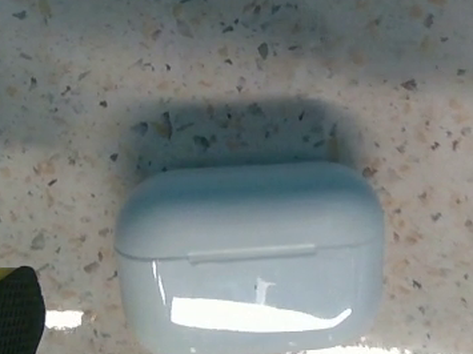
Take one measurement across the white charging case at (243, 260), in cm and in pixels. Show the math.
Physical size ~ 5.7 cm
Edge pixels: (118, 270), (381, 250)
Apparent size = sqrt((381 - 118)**2 + (270 - 250)**2) = 264 px
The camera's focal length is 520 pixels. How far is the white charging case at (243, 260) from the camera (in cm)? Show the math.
Distance = focal length * physical size / apparent size = 520 * 5.7 / 264 = 11.2 cm
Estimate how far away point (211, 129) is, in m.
0.123
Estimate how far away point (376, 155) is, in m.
0.128
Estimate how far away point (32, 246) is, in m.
0.125
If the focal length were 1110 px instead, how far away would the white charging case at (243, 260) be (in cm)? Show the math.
Distance = focal length * physical size / apparent size = 1110 * 5.7 / 264 = 24.0 cm
